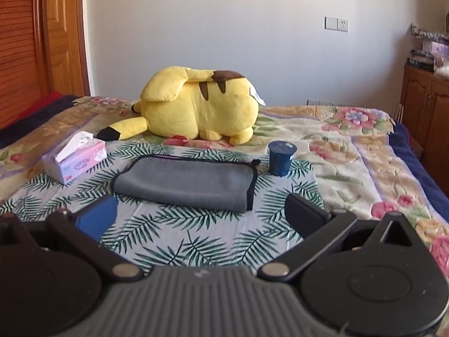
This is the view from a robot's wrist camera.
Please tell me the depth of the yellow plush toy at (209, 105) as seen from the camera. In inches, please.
Roughly 29.9 in.

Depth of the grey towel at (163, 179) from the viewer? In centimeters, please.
53.7 cm, roughly.

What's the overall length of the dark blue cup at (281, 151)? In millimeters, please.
It's 81 mm long.

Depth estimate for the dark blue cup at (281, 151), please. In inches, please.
Depth: 21.3 in.

